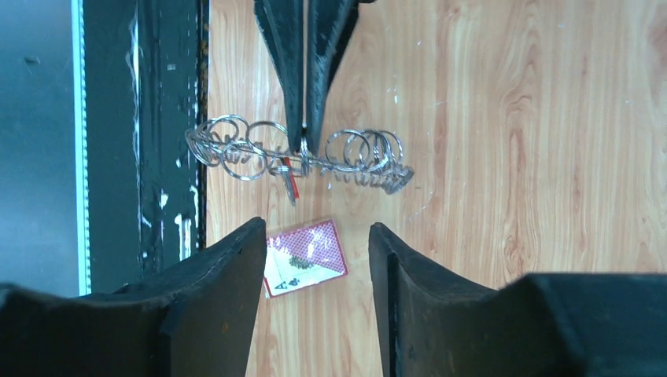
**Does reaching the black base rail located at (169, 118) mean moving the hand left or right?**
left

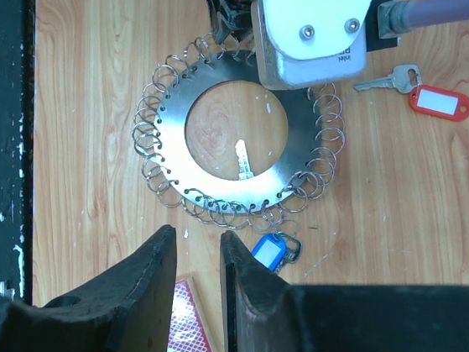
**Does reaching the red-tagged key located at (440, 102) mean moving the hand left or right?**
right

